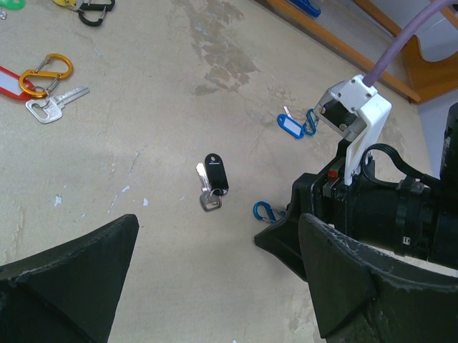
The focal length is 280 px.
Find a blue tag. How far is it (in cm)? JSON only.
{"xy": [288, 124], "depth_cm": 39.4}
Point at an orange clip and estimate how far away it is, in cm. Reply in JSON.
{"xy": [29, 73], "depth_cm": 23.2}
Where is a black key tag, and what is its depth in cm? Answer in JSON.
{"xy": [213, 162], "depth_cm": 31.1}
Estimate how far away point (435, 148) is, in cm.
63.2
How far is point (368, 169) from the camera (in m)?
0.239
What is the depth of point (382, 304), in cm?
6.7
